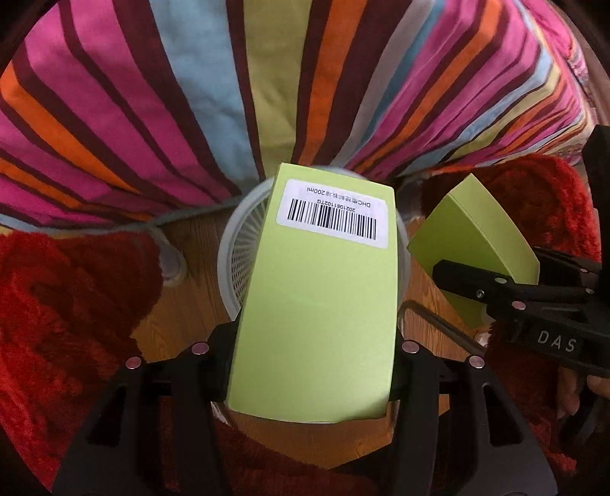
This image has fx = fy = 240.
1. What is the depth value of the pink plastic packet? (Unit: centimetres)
No pink plastic packet in this image
2. Does the photo show a striped bedspread? (Y/N)
Y
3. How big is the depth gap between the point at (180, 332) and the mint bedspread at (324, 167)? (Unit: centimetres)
No mint bedspread in view
4. Where along the depth axis is the barcode label, counting from the camera? (Unit: centimetres)
7.5 cm
5. What is the distance between the camera and the point at (422, 286)? (Unit: centimetres)
55.9 cm
